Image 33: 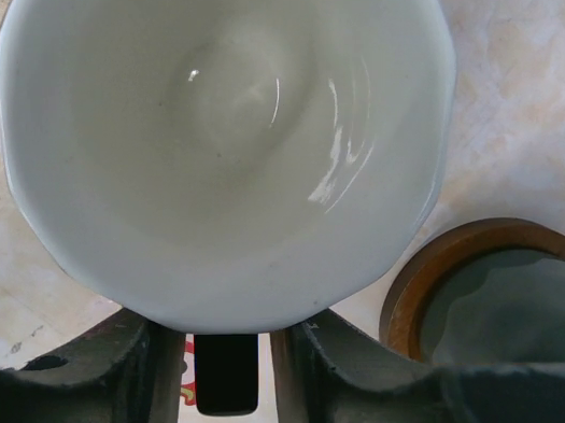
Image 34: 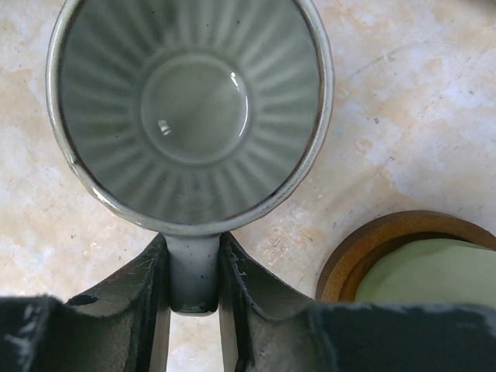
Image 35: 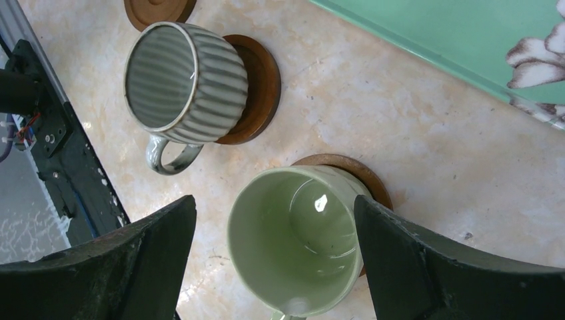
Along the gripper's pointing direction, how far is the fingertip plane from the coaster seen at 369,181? about 5.9 cm
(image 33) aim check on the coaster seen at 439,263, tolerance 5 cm no
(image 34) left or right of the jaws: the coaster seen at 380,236 right
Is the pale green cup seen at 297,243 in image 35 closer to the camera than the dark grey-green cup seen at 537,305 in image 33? no
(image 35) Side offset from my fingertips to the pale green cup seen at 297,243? right: 1.6 cm
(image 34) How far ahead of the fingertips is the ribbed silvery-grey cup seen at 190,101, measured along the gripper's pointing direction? about 3.8 cm
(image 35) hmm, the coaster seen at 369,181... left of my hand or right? right
